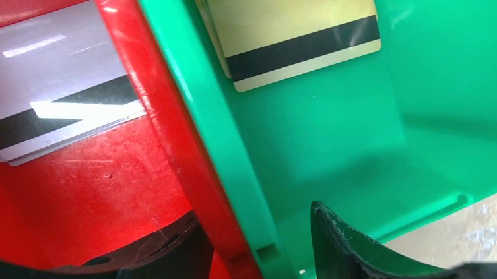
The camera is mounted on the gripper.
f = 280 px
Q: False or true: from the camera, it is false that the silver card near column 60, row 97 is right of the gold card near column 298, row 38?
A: true
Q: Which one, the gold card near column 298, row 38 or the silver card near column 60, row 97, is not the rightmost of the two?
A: the silver card
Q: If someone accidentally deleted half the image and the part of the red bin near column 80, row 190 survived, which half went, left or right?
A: right
